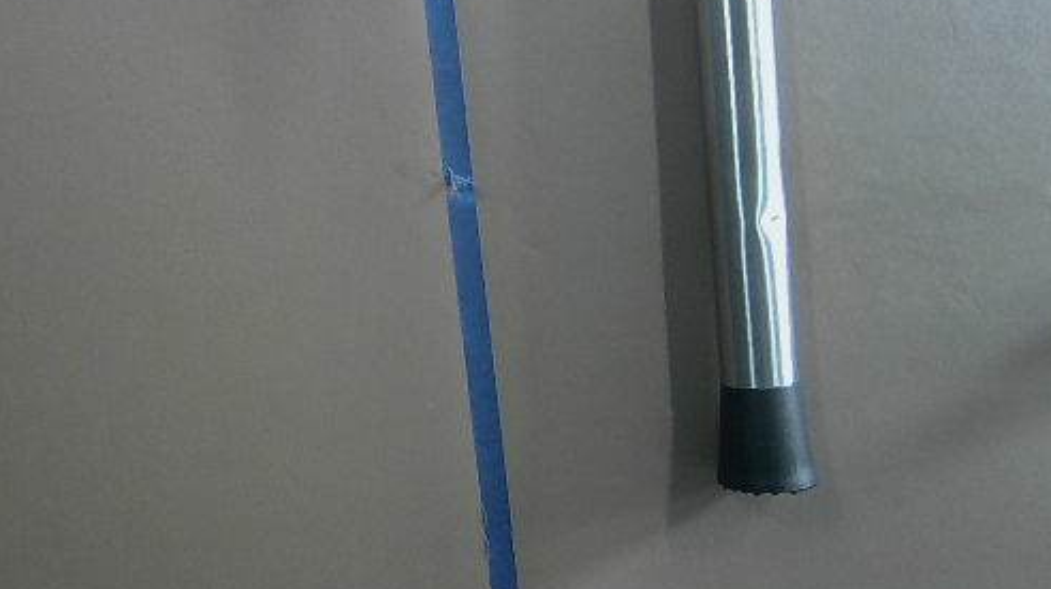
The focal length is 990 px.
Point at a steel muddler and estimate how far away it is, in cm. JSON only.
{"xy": [744, 169], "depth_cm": 32.6}
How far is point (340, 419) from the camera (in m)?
0.35
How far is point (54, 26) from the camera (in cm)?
33.9
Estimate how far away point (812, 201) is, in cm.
34.5
